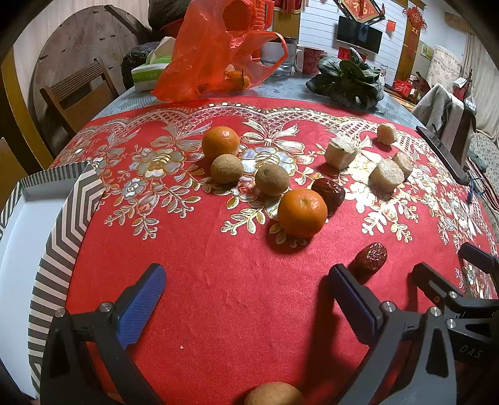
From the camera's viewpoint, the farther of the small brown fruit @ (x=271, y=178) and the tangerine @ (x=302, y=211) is the small brown fruit.
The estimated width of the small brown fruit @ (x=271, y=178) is 25 millimetres.
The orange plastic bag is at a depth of 195 millimetres.
